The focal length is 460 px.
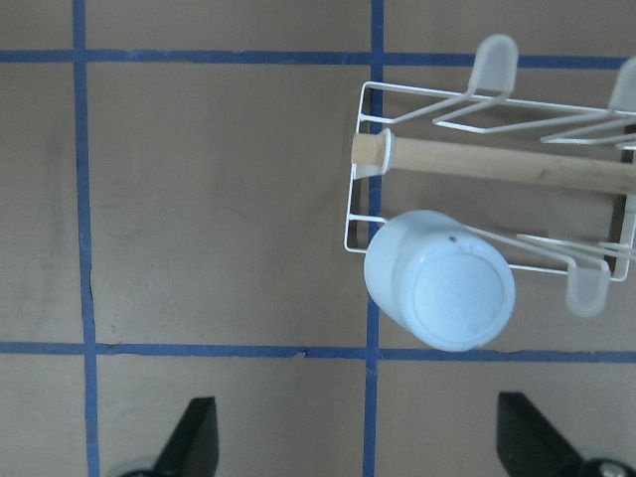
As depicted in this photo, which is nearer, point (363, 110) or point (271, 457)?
point (363, 110)

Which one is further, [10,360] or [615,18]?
[10,360]

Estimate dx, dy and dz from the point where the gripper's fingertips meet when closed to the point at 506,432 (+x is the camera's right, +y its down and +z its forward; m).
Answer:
(0.044, 0.001, -0.021)

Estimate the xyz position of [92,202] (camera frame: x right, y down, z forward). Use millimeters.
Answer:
(-186, -30, 378)

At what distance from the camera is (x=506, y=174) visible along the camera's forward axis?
20.4 centimetres

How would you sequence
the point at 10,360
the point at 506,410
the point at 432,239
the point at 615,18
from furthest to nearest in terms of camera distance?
the point at 10,360 → the point at 615,18 → the point at 432,239 → the point at 506,410

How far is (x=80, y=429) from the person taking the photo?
396 mm

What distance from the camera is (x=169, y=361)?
390 mm

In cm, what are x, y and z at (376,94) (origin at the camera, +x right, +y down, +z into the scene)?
(4.5, -11.5, 36.8)

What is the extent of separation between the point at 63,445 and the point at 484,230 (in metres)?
0.40

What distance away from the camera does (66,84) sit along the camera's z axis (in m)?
0.37

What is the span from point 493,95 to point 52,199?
1.201 feet

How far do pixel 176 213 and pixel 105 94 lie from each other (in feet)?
0.36

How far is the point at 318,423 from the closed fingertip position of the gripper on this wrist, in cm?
25.6

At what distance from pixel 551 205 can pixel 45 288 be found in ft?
1.39

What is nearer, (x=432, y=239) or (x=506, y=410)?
(x=506, y=410)

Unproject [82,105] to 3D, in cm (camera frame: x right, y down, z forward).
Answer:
(-19.1, -10.7, 37.1)

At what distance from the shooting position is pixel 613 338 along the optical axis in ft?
1.27

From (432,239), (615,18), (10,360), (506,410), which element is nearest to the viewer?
(506,410)

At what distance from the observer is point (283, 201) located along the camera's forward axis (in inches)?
14.87

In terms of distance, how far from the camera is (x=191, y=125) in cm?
37.2

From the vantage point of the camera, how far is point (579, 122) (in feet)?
1.21

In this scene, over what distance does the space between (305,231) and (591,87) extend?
0.26 m

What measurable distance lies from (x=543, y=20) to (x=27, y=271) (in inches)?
18.32

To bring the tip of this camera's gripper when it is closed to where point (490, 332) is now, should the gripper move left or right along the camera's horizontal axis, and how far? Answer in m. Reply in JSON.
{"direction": "right", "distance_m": 0.071}

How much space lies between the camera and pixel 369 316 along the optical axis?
386 mm

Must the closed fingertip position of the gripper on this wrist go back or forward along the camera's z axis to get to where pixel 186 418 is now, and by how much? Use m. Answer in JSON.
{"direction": "back", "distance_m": 0.030}
